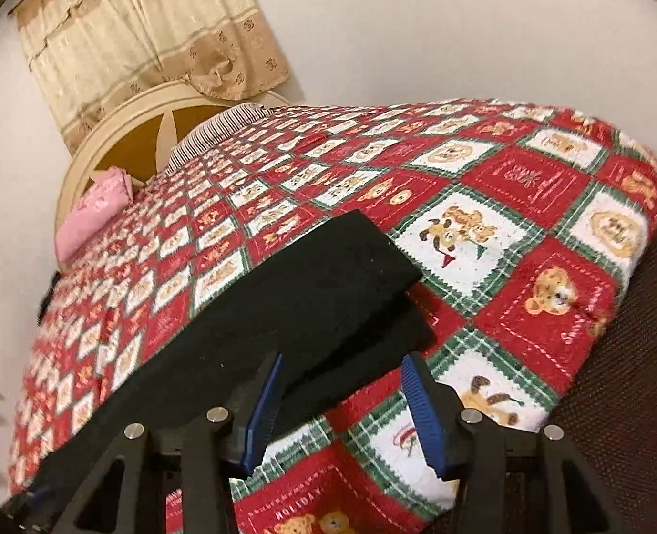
### Compute the depth of pixel (255, 240) in camera coordinates.
Estimated at 35.3 cm.

### What is the distance between the camera and pixel (559, 394)?
It's 10.1 cm away.

### What is the distance between the camera and pixel (498, 417)?
Estimated at 10.8 cm.

